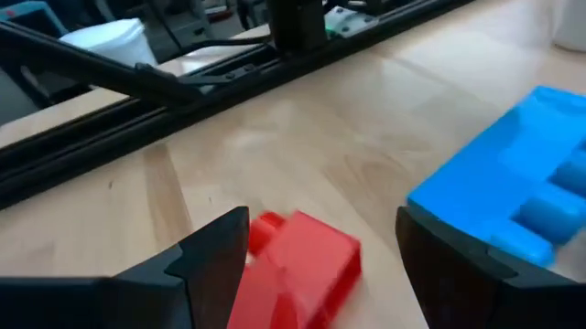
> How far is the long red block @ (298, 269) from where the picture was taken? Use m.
It's roughly 0.13 meters from the lens.
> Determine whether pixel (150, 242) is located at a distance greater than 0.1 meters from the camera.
yes
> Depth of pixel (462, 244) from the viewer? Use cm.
It's 7 centimeters away.
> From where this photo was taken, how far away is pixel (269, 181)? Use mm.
That's 221 millimeters.
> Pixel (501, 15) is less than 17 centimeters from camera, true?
no
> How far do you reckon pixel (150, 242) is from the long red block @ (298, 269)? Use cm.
About 12 centimeters, straight-line.
